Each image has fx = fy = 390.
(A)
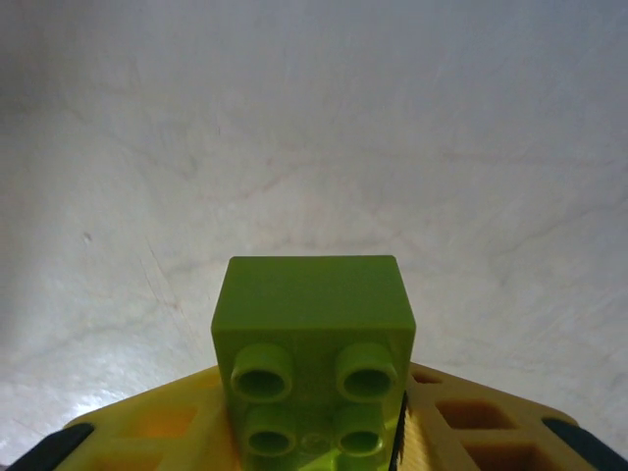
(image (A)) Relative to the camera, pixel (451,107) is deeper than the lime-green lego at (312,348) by 90 mm.
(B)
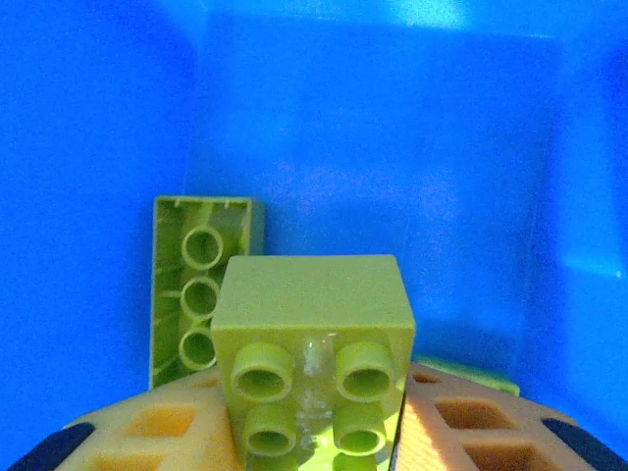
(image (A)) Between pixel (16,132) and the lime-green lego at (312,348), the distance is 186 mm.
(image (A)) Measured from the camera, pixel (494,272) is 171 mm away.
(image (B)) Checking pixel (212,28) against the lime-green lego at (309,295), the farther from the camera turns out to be pixel (212,28).
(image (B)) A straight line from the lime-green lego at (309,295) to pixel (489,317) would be 94 mm long.
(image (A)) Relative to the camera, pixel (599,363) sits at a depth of 180 mm.
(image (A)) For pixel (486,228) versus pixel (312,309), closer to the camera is pixel (312,309).
